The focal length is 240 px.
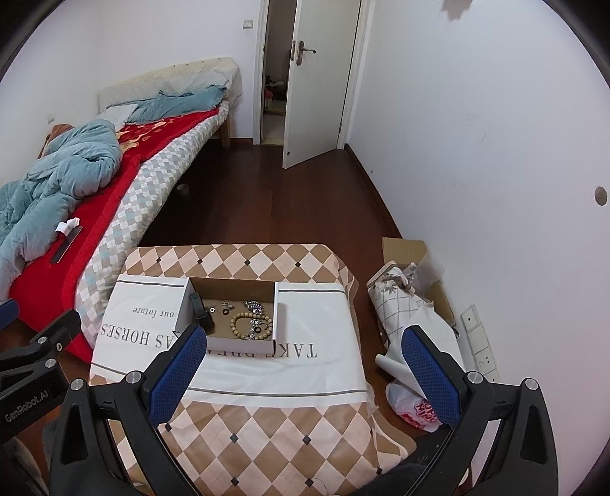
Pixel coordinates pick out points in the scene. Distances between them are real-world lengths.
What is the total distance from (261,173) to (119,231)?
53.18 inches

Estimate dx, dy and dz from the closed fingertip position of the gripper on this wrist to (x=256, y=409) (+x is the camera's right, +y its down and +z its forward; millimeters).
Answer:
(-83, 221, 210)

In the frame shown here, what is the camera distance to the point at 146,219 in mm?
676

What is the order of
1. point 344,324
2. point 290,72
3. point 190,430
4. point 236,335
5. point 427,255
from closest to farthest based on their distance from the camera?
1. point 190,430
2. point 236,335
3. point 344,324
4. point 427,255
5. point 290,72

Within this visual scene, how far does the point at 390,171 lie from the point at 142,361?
1.560 m

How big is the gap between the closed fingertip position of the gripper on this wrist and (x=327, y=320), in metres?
0.362

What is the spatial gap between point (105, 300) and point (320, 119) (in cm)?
199.9

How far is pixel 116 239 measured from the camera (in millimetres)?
545

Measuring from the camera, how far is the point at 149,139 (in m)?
1.063

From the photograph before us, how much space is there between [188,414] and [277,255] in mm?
416

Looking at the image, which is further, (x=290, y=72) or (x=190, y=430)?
(x=290, y=72)

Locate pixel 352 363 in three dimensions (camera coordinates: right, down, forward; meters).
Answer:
(0.094, 0.199, 0.416)

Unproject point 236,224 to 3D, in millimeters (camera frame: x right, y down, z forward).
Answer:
(-387, -201, 1324)

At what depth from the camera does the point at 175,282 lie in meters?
0.494

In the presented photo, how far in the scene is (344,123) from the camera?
204.7 centimetres

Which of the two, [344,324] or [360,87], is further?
[360,87]

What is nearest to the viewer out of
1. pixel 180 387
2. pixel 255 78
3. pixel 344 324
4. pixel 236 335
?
pixel 180 387

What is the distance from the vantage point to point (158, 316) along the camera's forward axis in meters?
0.431

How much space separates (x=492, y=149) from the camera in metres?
0.563

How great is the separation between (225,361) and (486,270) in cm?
84.0

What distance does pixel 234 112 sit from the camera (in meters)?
1.881

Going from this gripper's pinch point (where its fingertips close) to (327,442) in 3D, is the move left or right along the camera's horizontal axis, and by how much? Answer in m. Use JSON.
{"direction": "right", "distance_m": 0.039}

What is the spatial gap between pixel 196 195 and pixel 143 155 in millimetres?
637

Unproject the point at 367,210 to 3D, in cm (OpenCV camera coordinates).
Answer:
(44.0, -33.8, 156.1)

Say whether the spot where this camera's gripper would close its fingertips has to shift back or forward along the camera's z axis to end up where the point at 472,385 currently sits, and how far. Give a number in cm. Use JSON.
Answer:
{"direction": "back", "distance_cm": 6.9}

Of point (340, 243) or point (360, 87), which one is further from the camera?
point (360, 87)

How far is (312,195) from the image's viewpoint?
5.276ft
